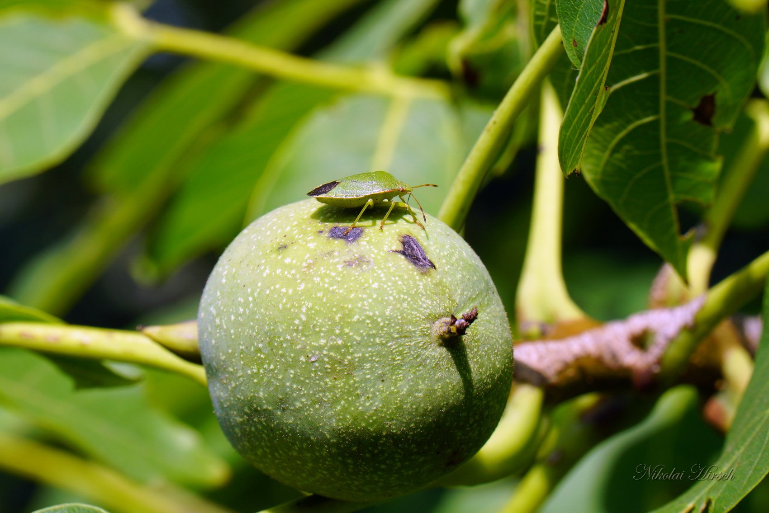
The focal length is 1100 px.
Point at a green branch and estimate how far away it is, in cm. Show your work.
Position in the image: (274, 61)
Edge pixels: (115, 24), (448, 95)
Apparent size = √((448 − 115)² + (95 − 24)²) = 340 px
Physical size ≈ 7.2 cm
Distance = focal length × physical size / apparent size = 1100 × 7.2 / 340 = 23.3 cm
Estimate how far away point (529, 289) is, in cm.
18.7
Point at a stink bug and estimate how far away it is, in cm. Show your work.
Position in the image: (368, 193)
Edge pixels: (307, 193), (436, 186)
Apparent size = √((436 − 307)² + (193 − 186)²) = 129 px
Physical size ≈ 1.7 cm
Distance = focal length × physical size / apparent size = 1100 × 1.7 / 129 = 14.5 cm
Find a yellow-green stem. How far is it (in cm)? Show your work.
Position in the image: (545, 230)
Edge pixels: (543, 320), (550, 85)
Apparent size = √((550 − 543)² + (320 − 85)²) = 235 px
Physical size ≈ 4.0 cm
Distance = focal length × physical size / apparent size = 1100 × 4.0 / 235 = 18.7 cm
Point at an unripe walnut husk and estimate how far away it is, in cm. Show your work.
Position in the image: (353, 351)
Edge pixels: (205, 291), (503, 408)
Apparent size = √((503 − 205)² + (408 − 291)²) = 320 px
Physical size ≈ 3.9 cm
Distance = focal length × physical size / apparent size = 1100 × 3.9 / 320 = 13.4 cm
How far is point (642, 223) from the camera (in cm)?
16.5
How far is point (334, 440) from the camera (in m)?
0.133
